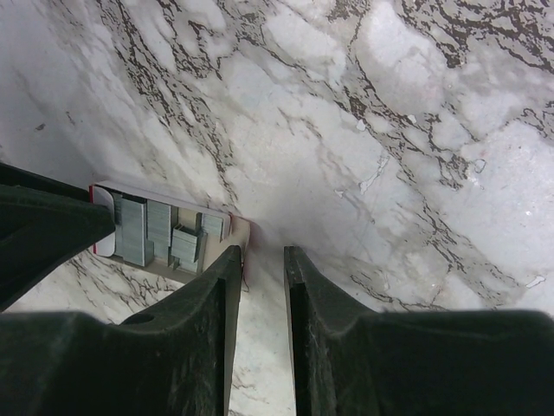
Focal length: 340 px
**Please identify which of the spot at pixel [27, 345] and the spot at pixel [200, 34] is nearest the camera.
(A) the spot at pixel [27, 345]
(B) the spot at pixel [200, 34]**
A

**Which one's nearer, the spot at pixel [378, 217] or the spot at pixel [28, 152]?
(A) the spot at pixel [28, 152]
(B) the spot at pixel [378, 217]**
B

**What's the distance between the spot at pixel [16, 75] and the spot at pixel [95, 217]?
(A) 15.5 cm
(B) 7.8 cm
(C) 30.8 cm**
B

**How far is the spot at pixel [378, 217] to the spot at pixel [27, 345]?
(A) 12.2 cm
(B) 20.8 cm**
A

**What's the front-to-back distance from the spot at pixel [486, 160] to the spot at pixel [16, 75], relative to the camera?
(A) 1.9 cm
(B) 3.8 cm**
B

